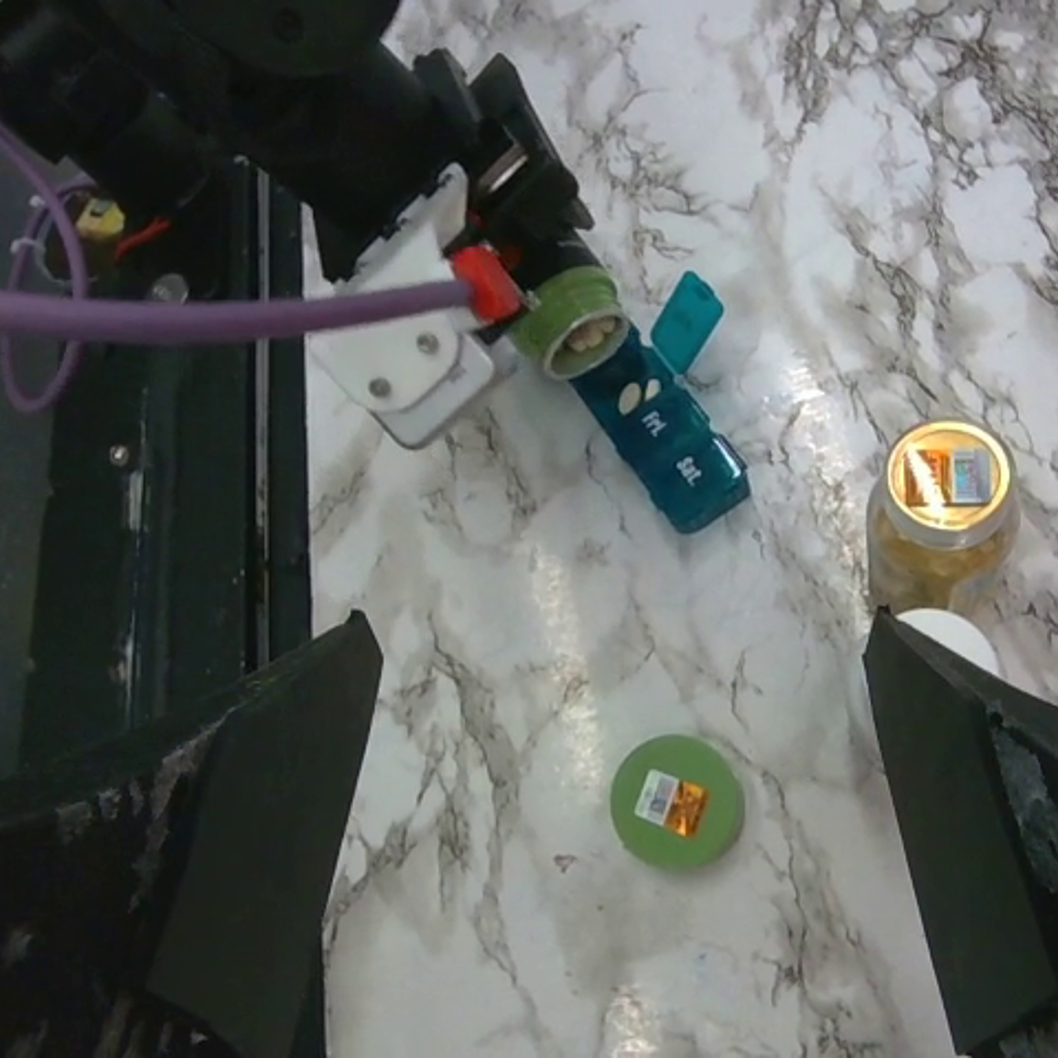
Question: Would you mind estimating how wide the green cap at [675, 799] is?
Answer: 5.0 centimetres

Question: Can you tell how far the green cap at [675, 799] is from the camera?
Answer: 32.5 centimetres

